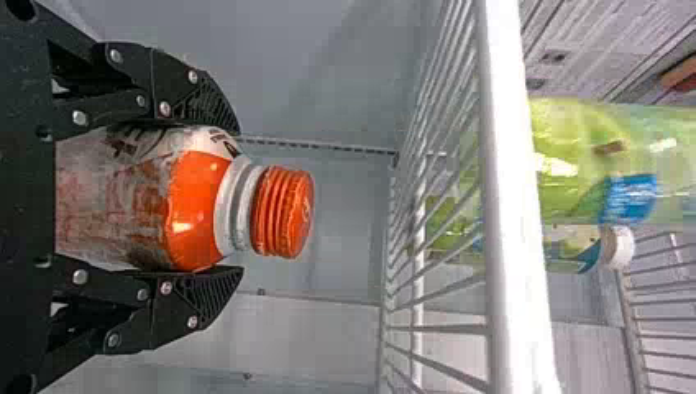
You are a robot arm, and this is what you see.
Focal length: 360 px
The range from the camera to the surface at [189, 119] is 6.0 inches.
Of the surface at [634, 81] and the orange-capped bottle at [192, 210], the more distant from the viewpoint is the surface at [634, 81].
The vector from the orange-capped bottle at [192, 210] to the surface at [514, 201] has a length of 4.6 inches.
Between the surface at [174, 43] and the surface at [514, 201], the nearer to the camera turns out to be the surface at [514, 201].
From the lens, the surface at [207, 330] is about 15.9 inches away.
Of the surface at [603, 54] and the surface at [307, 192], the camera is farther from the surface at [603, 54].
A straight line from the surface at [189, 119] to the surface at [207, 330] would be 12.9 inches long.
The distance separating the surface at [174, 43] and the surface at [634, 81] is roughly 15.7 inches.
